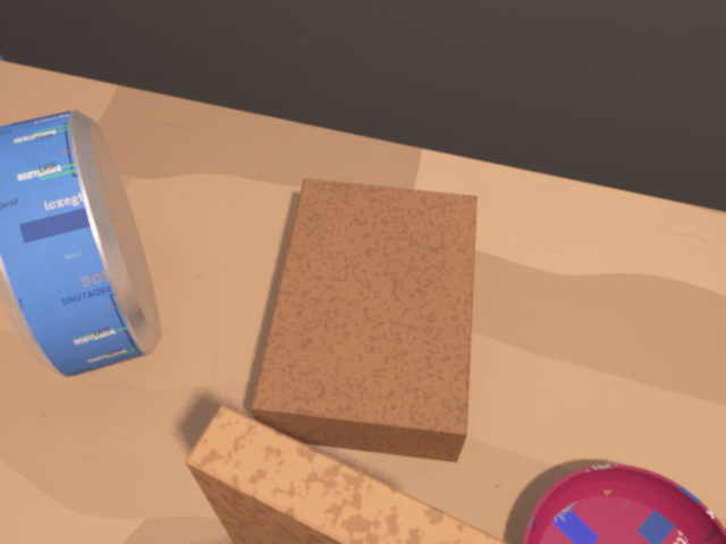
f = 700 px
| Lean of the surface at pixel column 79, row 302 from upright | 28 deg |
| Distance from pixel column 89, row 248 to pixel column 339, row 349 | 8.4 centimetres |
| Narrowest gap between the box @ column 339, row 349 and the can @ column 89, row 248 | 3.6 centimetres |
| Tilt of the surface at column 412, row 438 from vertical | 0 deg |
